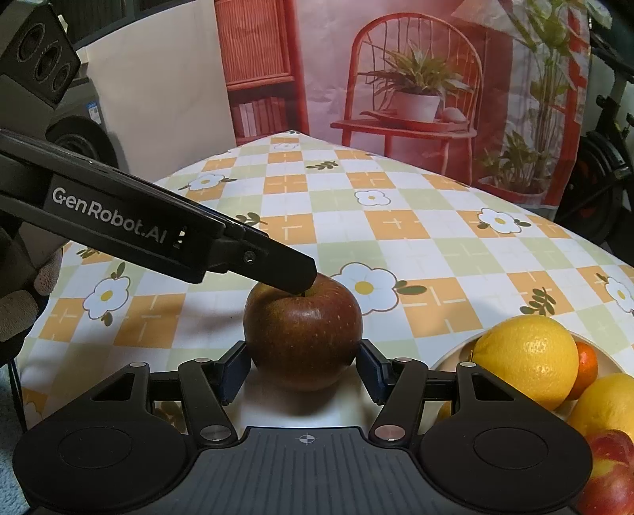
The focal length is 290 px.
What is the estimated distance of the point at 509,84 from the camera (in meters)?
0.598

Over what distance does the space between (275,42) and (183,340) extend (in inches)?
29.84

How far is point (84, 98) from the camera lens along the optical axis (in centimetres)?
76.8

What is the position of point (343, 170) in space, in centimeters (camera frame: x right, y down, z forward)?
(5.5, -14.9, 39.3)

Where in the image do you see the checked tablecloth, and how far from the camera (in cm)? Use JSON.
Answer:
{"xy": [396, 237], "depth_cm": 26.8}

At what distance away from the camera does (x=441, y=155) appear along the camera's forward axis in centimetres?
79.5

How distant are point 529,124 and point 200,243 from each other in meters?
1.105

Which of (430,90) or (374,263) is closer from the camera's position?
(374,263)

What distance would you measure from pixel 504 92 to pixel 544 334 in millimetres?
940

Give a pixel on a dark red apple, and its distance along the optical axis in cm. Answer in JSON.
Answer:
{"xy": [302, 329], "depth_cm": 11.4}

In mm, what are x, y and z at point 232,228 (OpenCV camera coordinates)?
(-22, -15, 90)

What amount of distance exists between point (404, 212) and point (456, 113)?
674mm

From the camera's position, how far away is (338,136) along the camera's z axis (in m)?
0.777

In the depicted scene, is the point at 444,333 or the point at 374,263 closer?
the point at 444,333

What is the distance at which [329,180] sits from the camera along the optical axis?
1.223 ft

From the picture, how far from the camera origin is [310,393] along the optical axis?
16.1 centimetres

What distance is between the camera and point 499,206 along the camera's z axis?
31.1cm

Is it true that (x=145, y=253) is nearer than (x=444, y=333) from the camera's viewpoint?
Yes

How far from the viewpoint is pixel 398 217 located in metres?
0.296

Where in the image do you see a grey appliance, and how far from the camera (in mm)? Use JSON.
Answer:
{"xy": [79, 131], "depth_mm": 761}
